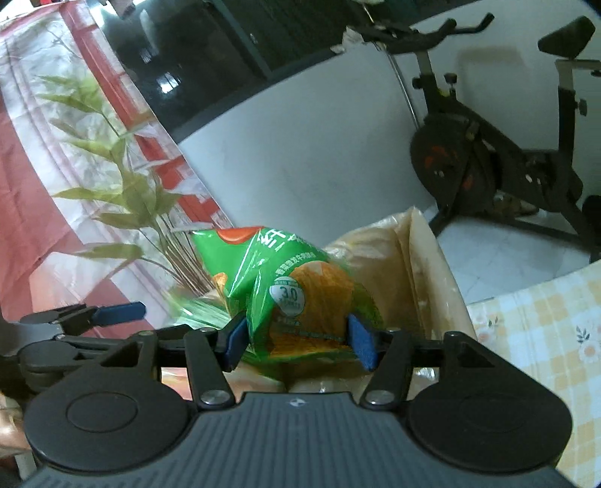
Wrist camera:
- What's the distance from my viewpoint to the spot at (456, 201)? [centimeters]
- 117cm
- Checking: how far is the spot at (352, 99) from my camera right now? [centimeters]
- 118cm
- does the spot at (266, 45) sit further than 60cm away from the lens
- Yes
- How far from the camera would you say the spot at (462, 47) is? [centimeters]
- 82cm
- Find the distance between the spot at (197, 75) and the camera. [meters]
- 1.04m
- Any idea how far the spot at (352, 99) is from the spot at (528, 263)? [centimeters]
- 107cm
